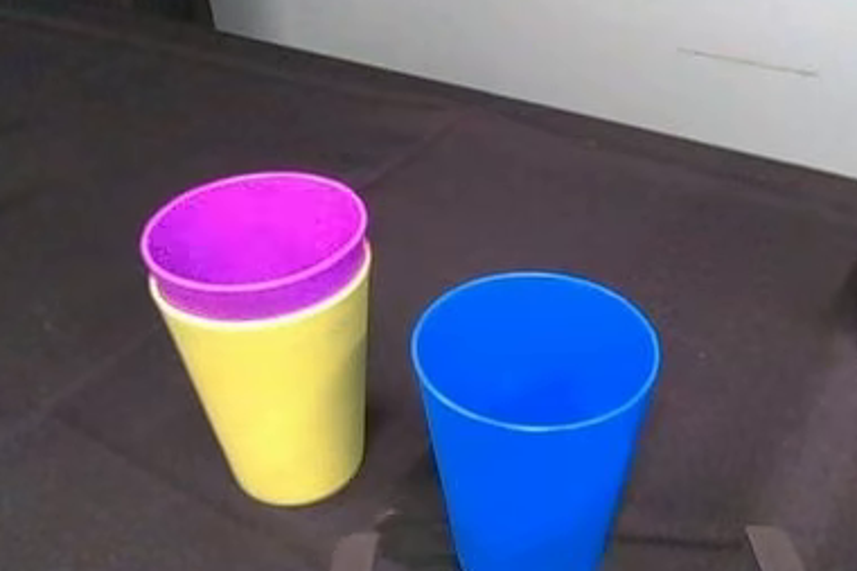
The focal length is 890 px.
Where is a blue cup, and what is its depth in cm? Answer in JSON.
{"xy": [537, 364], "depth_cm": 26.8}
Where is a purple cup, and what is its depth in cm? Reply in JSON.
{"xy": [253, 247], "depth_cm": 28.6}
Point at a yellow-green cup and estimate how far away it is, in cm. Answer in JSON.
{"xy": [278, 382], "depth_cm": 25.1}
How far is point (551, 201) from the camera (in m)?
0.453
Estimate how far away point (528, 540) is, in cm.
23.3
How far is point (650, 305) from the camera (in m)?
0.381
